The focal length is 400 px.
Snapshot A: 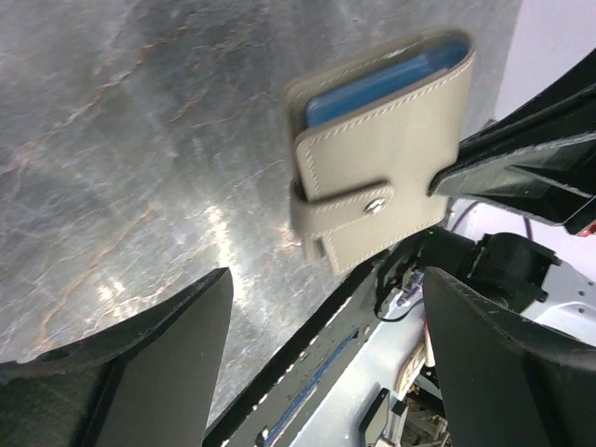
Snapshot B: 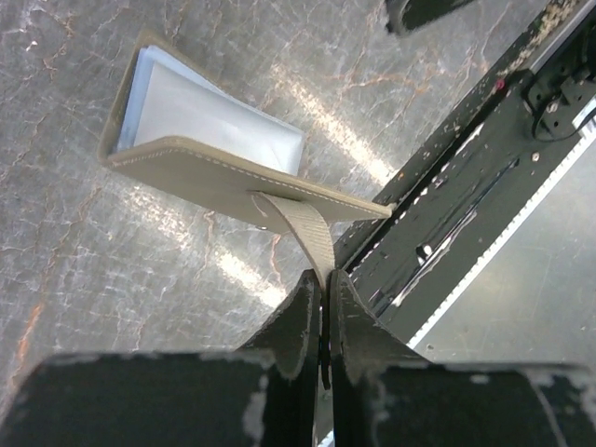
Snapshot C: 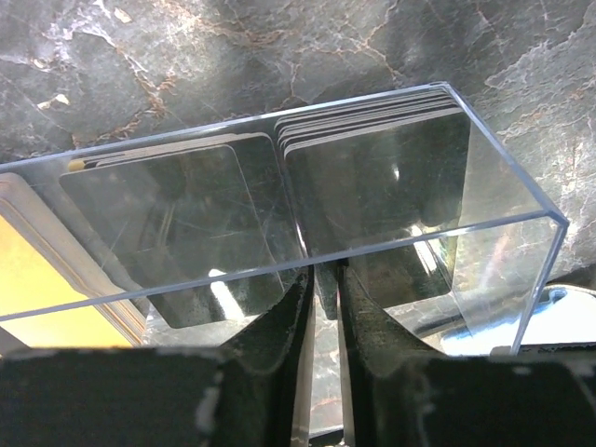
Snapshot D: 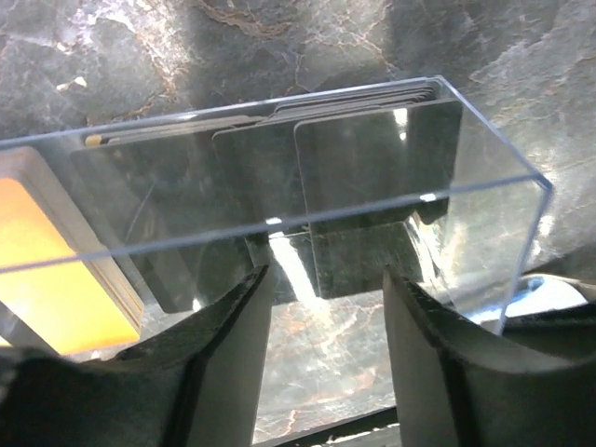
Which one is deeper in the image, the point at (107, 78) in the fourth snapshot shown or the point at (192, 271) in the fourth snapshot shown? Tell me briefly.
the point at (192, 271) in the fourth snapshot shown
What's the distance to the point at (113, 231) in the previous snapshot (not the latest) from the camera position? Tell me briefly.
About 143 mm from the camera.
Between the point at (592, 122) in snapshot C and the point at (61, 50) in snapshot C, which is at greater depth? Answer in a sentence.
The point at (592, 122) in snapshot C is further away.
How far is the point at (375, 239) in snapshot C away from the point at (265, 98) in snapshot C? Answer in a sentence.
I get 58 mm.
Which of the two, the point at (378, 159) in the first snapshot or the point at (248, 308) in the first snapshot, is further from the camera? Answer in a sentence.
I'd go with the point at (248, 308) in the first snapshot.
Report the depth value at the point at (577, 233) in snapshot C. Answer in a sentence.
The camera is 173 mm from the point at (577, 233) in snapshot C.
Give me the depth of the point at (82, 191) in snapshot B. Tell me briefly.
Maybe 339 mm.
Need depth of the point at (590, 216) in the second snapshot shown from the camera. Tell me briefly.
Somewhere near 471 mm.
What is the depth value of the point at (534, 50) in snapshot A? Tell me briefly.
Roughly 550 mm.
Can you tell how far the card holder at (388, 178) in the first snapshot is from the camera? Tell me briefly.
Around 165 mm.
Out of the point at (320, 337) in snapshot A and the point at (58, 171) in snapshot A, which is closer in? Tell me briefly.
the point at (58, 171) in snapshot A
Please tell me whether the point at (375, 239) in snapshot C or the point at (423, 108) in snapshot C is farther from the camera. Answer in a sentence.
The point at (375, 239) in snapshot C sits farther back.
